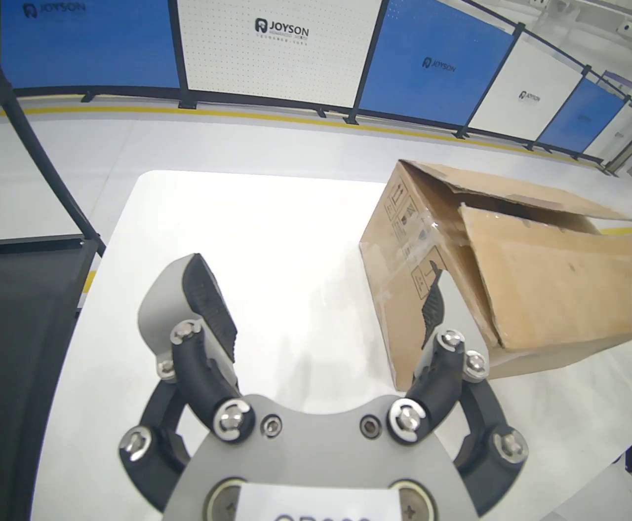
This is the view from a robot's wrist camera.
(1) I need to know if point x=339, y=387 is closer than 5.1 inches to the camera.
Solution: Nope.
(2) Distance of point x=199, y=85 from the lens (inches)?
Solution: About 71.9 inches.
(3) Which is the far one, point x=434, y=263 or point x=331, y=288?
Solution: Point x=331, y=288.
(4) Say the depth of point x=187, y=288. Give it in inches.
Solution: About 3.4 inches.
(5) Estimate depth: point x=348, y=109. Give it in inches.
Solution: About 89.9 inches.
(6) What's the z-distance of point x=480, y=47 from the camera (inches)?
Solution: About 80.3 inches.
